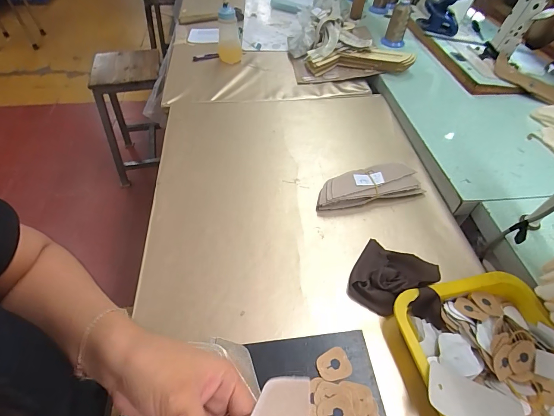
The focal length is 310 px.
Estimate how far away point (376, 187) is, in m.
0.547
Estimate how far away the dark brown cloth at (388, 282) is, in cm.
44.7
